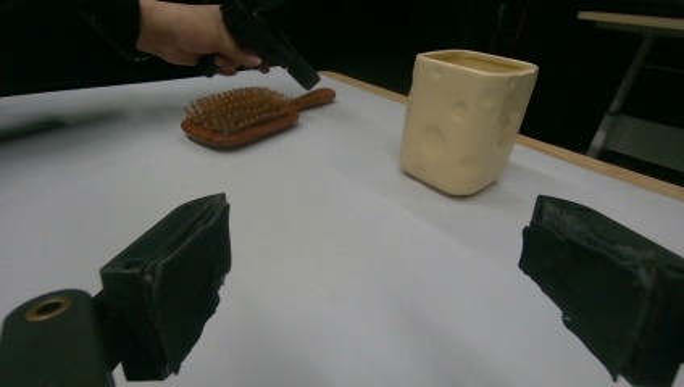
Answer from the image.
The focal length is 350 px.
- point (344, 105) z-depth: 521 millimetres
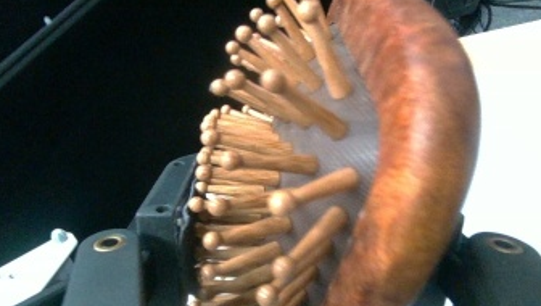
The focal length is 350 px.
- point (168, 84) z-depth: 1165 millimetres
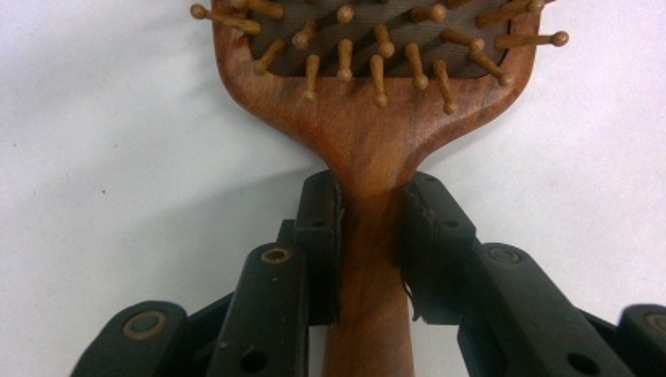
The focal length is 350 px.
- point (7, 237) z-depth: 105 millimetres
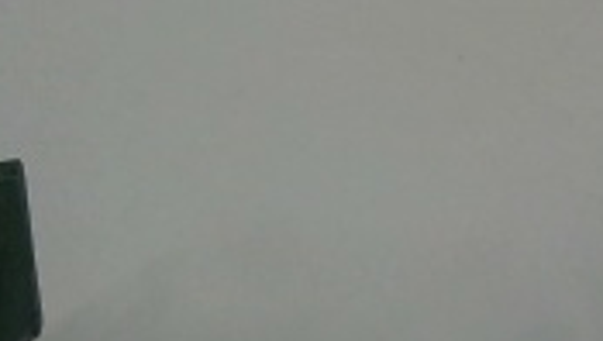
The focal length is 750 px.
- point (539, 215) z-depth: 192 millimetres
